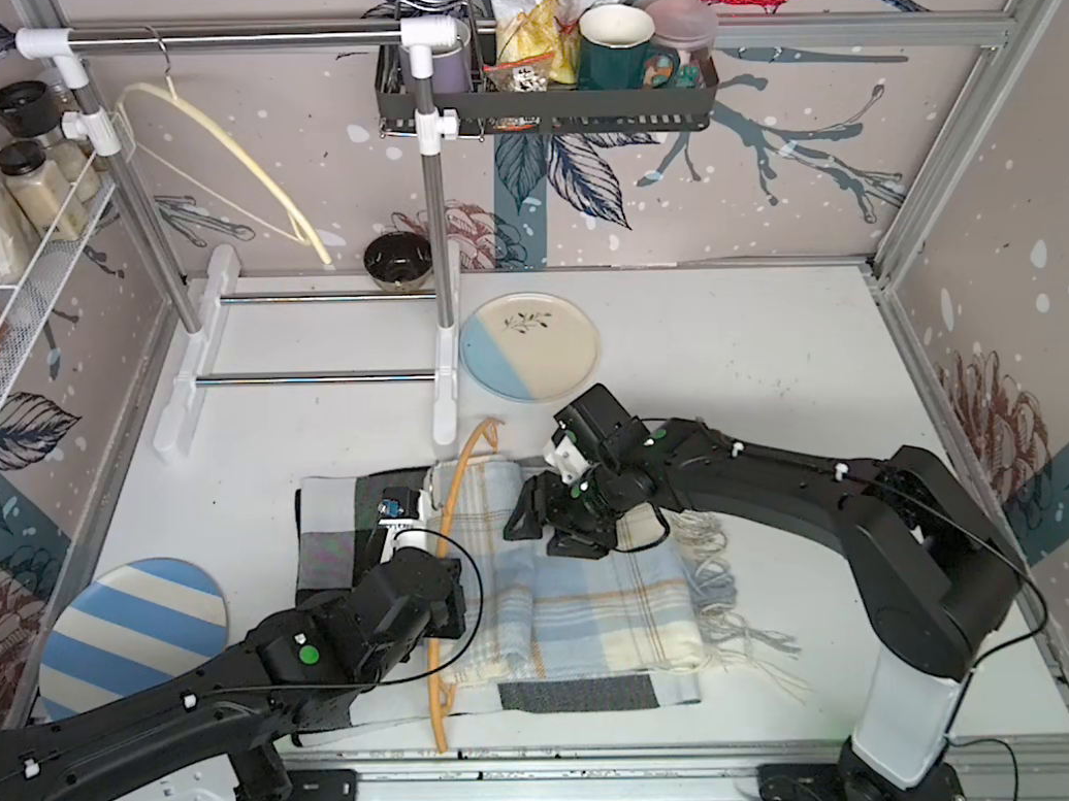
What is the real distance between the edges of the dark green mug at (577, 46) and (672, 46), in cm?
10.9
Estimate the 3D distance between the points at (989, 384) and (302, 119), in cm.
103.0
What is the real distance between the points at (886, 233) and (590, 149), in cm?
51.7
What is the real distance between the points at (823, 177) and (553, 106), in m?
0.548
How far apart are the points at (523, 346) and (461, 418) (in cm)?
16.4
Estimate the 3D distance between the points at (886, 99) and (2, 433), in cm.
123.4
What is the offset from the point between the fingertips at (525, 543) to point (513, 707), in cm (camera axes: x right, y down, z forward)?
-1.7, 14.9, -8.9
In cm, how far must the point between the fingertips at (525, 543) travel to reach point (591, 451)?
18.6
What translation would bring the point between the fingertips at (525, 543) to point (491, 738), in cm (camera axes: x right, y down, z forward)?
-4.0, 18.2, -8.8
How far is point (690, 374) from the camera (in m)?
1.104
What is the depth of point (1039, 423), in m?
0.944
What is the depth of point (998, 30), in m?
0.941
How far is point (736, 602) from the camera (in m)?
0.881
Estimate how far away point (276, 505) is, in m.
0.971
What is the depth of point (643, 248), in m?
1.260
